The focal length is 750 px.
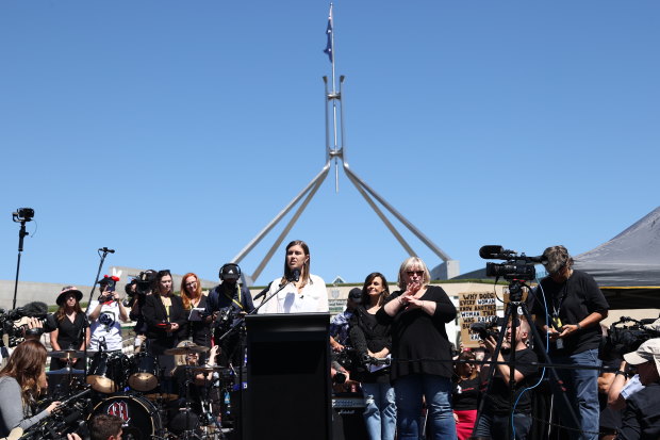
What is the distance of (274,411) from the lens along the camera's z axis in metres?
3.99

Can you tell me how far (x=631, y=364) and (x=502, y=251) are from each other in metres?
1.63

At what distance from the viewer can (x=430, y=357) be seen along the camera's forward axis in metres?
5.56

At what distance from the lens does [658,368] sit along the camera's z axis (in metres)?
4.24

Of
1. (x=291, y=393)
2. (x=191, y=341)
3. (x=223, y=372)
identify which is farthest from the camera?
(x=191, y=341)

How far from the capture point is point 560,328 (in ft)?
20.0

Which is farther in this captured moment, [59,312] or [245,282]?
[59,312]

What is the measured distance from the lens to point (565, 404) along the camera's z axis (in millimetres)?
5648

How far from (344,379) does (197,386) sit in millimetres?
2504

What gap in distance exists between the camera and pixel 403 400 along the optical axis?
564cm

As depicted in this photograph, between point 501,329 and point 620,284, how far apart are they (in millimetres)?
4272

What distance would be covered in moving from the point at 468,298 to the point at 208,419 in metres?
10.4

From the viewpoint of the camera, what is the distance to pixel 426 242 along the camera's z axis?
39.2 meters

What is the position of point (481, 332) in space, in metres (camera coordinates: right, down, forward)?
(1.26, 0.94, 6.26)

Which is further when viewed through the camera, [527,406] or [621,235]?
[621,235]

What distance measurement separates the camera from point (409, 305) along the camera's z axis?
18.6 ft

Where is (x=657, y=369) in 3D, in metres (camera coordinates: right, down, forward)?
(1.86, 0.85, 4.27)

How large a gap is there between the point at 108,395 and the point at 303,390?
4981 millimetres

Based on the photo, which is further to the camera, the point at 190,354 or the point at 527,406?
the point at 190,354

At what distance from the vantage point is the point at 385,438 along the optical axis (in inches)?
264

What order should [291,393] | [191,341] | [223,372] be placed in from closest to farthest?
1. [291,393]
2. [223,372]
3. [191,341]

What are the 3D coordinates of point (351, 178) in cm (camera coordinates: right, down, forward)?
(118, -224, 4062)

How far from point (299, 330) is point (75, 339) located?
658 centimetres
